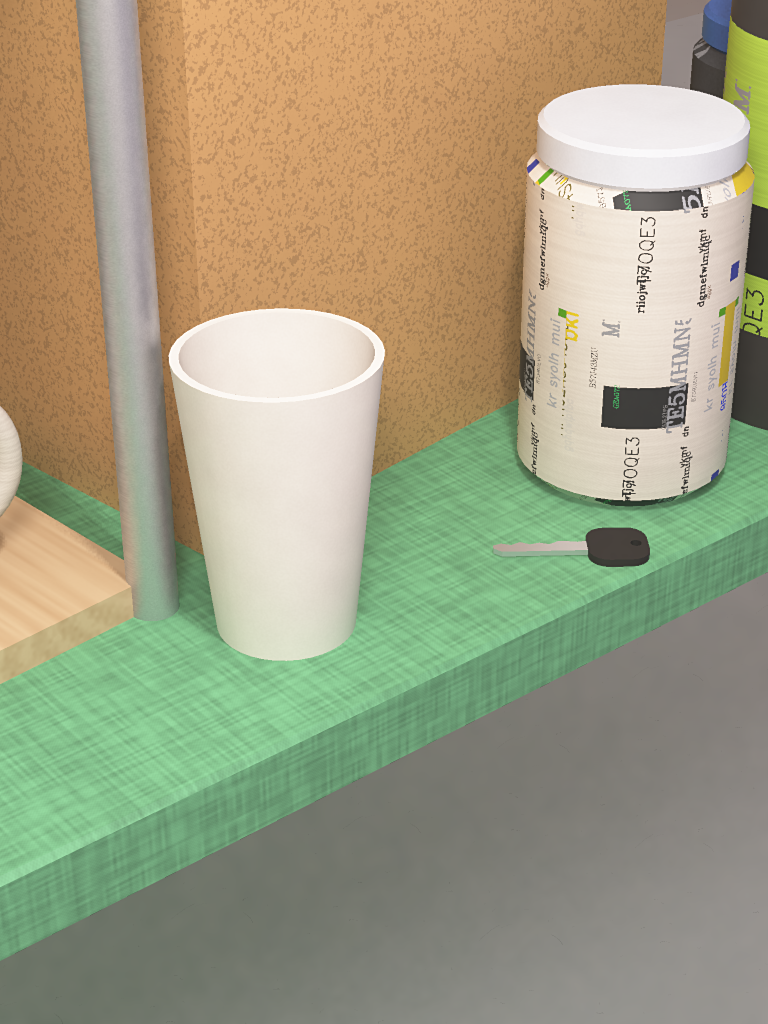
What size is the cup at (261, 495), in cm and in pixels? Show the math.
Actual span ≈ 11.4 cm
Opposite edges: (245, 653), (281, 309)
Span in pixels = √((281 - 245)² + (653 - 309)²) = 346 px
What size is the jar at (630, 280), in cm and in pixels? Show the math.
Actual span ≈ 15.4 cm
Opposite edges: (610, 504), (648, 85)
Span in pixels = √((648 - 610)² + (504 - 85)²) = 421 px
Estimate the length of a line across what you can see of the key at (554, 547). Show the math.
Actual span ≈ 5.6 cm
Opposite edges: (493, 547), (649, 547)
Span in pixels = 649 - 493 = 156 px
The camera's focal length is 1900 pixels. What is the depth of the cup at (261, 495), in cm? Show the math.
Depth = focal length × actual span / span in pixels = 1900 × 11.4 / 346 = 62.6 cm
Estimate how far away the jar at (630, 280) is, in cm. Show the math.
Depth = focal length × actual span / span in pixels = 1900 × 15.4 / 421 = 69.5 cm
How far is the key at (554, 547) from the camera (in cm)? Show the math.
Depth = focal length × actual span / span in pixels = 1900 × 5.6 / 156 = 68.2 cm
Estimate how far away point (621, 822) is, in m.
1.512
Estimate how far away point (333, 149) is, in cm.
65.0
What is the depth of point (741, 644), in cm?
172.7
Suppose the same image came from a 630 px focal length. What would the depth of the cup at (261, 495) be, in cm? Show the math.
Depth = focal length × actual span / span in pixels = 630 × 11.4 / 346 = 20.8 cm
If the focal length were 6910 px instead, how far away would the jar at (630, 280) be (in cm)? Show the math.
Depth = focal length × actual span / span in pixels = 6910 × 15.4 / 421 = 252.8 cm
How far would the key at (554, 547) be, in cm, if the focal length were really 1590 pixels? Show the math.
Depth = focal length × actual span / span in pixels = 1590 × 5.6 / 156 = 57.1 cm
